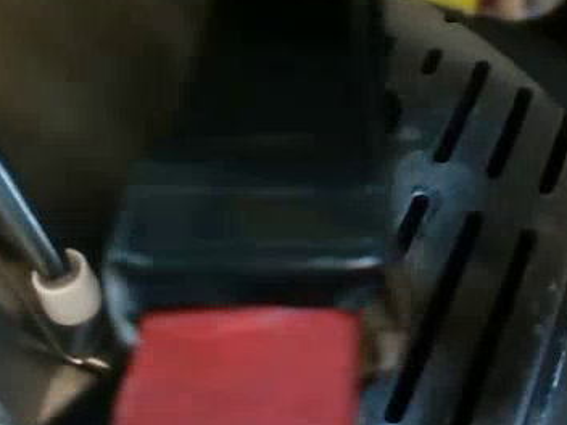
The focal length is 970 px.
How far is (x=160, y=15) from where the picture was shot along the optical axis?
24.4cm

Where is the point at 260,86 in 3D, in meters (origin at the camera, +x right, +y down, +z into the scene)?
(-0.002, -0.012, 0.094)

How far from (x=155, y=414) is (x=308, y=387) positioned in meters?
0.014

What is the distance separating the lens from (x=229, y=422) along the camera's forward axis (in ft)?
0.288

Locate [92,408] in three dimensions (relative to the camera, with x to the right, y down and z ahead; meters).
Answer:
(-0.018, 0.019, 0.098)

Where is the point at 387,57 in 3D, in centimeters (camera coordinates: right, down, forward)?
(3.3, -4.9, 30.5)

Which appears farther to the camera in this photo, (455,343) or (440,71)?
(440,71)

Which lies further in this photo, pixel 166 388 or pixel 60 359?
pixel 60 359

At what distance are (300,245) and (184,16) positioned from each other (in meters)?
0.185

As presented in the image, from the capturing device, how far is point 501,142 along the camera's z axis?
0.282 metres

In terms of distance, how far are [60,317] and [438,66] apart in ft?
0.458

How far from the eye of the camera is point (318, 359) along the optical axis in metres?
0.090

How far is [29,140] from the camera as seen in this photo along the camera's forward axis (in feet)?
0.686

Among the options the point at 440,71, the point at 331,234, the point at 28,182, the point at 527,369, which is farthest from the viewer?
the point at 440,71

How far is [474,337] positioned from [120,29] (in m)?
0.115

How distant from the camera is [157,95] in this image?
255 millimetres

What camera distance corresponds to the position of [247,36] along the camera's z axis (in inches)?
3.93

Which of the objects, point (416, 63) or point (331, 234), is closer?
point (331, 234)

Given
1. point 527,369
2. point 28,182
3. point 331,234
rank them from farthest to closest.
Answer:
point 527,369 > point 28,182 > point 331,234

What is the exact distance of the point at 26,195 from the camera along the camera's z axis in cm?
21.1

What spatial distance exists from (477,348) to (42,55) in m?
0.125

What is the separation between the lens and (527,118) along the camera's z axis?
28.6cm
